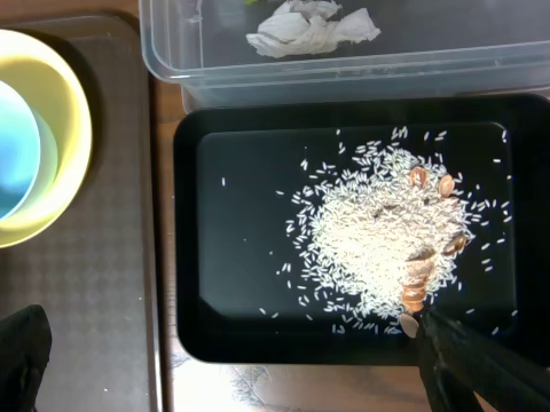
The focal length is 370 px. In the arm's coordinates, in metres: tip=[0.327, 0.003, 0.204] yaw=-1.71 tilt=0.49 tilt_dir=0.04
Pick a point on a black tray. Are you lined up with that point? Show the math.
Black tray: at (240, 144)
Going straight down, the gripper lands at: (254, 260)
Error right in the image ≈ -0.012 m
Error up in the image ≈ 0.096 m
Image right, in the arm's axes = (cos(yaw), sin(yaw)) = (cos(-1.71), sin(-1.71)) = (-0.139, -0.990)
Image up, in the arm's axes = (-sin(yaw), cos(yaw)) = (0.990, -0.139)
Move = error right × image right + error up × image up = -0.012 × (-0.139, -0.990) + 0.096 × (0.990, -0.139) = (0.097, -0.001) m
Target = tip + move = (0.327, 0.003) + (0.097, -0.001) = (0.424, 0.002) m
Distance to move = √(0.097² + (-0.001)²) = 0.097 m
Lined up (within 0.02 m)? 0.097 ≥ 0.02, so no
